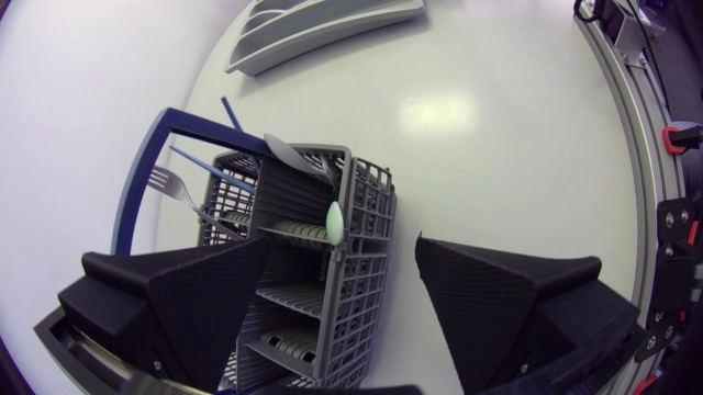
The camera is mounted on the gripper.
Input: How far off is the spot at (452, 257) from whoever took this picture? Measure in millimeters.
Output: about 76mm
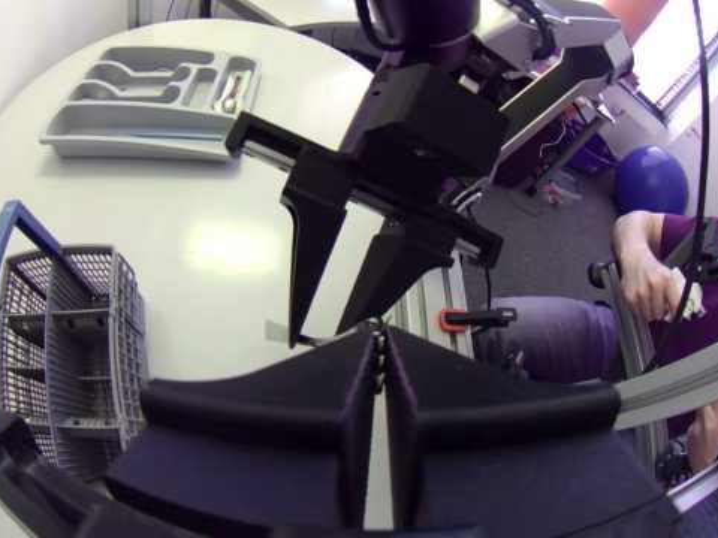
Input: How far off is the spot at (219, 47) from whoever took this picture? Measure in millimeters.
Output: about 597mm
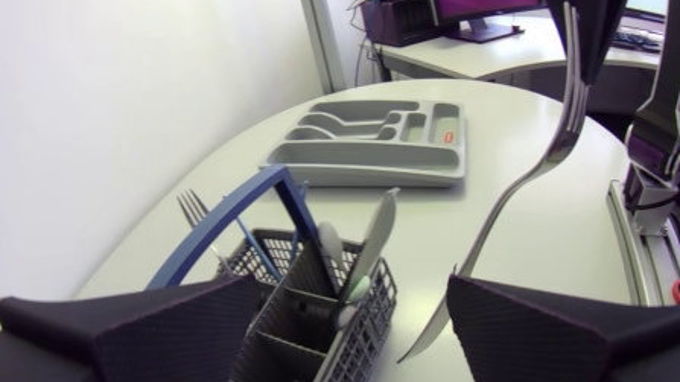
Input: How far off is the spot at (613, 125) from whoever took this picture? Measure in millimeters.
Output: about 1745mm
